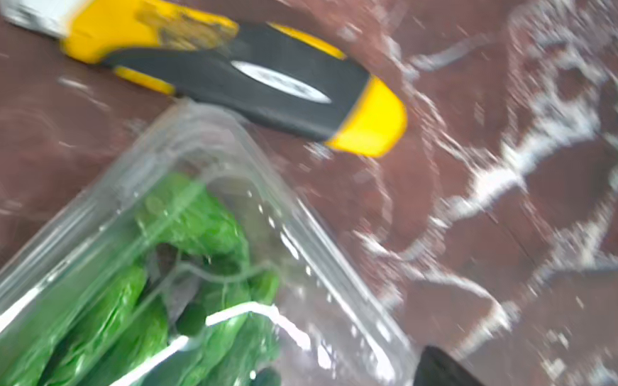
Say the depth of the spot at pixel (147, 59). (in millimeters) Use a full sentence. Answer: The range from the camera to the spot at pixel (147, 59) is 148 millimeters.
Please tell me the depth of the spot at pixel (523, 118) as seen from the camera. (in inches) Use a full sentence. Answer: Relative to the camera, the spot at pixel (523, 118) sits at a depth of 11.0 inches.
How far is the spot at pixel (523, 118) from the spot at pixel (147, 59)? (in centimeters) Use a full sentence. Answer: Between the spot at pixel (523, 118) and the spot at pixel (147, 59), the distance is 20.5 centimeters.
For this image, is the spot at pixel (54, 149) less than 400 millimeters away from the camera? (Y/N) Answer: Y.
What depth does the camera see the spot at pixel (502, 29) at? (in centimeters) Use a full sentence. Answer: The depth of the spot at pixel (502, 29) is 26.2 centimeters.
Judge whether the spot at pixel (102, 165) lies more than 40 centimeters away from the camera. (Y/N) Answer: N.
